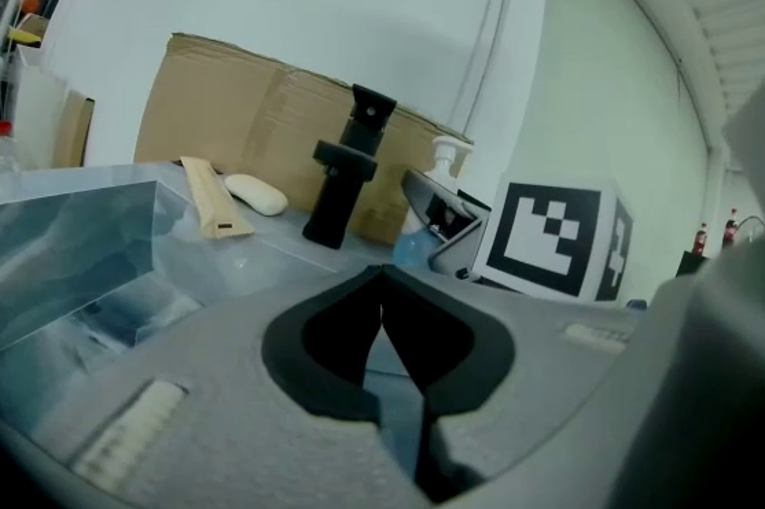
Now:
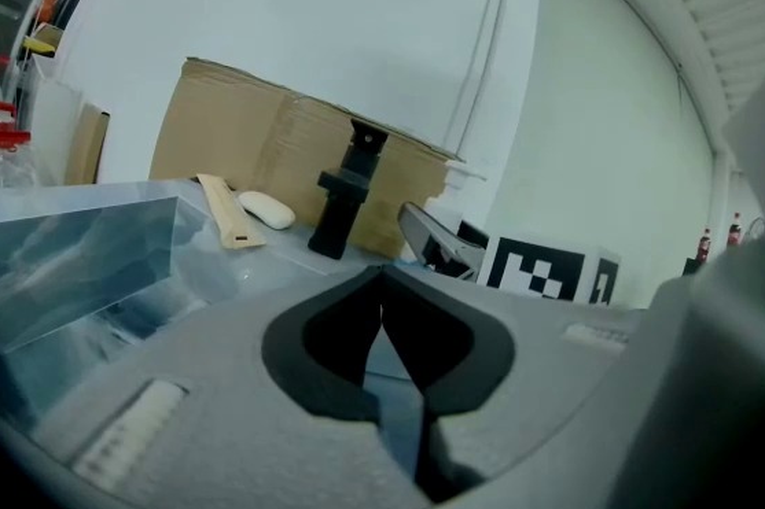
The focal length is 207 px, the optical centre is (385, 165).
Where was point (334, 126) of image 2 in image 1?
[331, 102]
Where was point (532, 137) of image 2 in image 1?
[535, 123]
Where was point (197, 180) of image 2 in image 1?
[179, 163]
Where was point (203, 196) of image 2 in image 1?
[185, 180]
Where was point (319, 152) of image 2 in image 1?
[314, 130]
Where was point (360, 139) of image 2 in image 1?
[362, 112]
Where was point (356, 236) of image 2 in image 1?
[356, 222]
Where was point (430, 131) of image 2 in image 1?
[435, 109]
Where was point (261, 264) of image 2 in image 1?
[251, 255]
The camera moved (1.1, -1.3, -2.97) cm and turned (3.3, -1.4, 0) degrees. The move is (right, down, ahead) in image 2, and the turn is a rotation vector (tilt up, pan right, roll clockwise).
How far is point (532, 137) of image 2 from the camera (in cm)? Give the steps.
Match in image 1: (535, 123)
Lens distortion: too large to triangulate
Estimated depth ≈ 60.4 cm
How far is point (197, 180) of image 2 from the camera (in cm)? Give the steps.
Match in image 1: (179, 163)
Lens distortion: too large to triangulate
Estimated depth ≈ 27.0 cm
